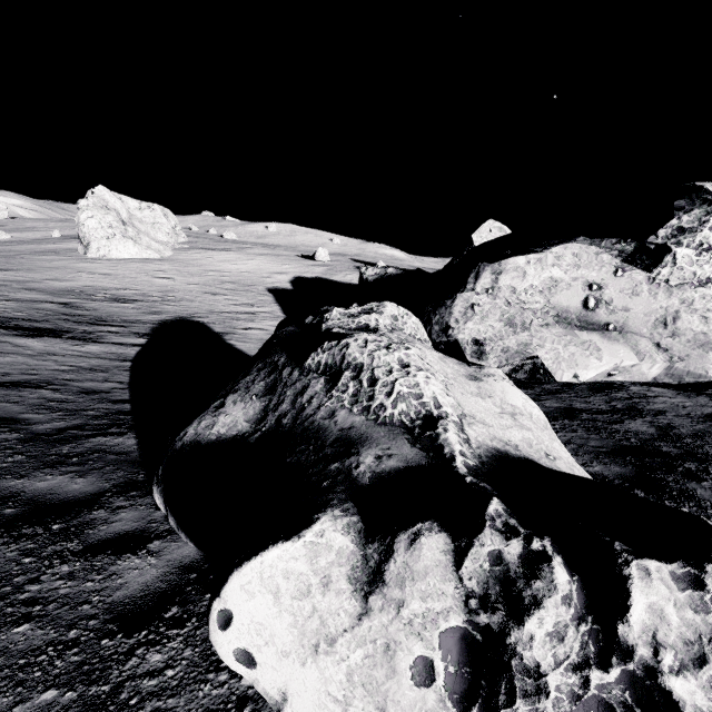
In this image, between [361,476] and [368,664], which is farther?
[361,476]

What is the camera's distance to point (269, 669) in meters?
2.12

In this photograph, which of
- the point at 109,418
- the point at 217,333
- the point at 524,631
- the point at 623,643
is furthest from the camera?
the point at 217,333

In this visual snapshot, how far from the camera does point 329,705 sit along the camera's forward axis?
198cm

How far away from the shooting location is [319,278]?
3919 cm

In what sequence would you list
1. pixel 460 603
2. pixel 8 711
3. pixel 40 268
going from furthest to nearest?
1. pixel 40 268
2. pixel 8 711
3. pixel 460 603

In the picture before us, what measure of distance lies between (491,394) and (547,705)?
3283 mm

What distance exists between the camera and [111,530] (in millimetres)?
4023

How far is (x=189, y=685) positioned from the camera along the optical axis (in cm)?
254

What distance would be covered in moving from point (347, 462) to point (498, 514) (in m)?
1.23

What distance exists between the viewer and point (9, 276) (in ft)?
81.0

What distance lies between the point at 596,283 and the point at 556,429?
6.61m

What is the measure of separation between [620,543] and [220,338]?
19.5 metres

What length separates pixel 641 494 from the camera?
6.10 meters

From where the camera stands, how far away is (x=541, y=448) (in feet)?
12.3

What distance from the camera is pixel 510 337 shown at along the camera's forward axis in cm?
1330

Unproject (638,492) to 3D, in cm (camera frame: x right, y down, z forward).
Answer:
(489, 236, 617)

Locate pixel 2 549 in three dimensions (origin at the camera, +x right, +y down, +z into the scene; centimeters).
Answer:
(-355, 194, 358)

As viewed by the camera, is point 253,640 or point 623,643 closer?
point 623,643

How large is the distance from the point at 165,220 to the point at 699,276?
54.1 m

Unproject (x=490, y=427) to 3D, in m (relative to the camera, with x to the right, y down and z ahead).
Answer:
(1.35, 0.72, 3.60)

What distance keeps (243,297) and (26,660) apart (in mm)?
29661
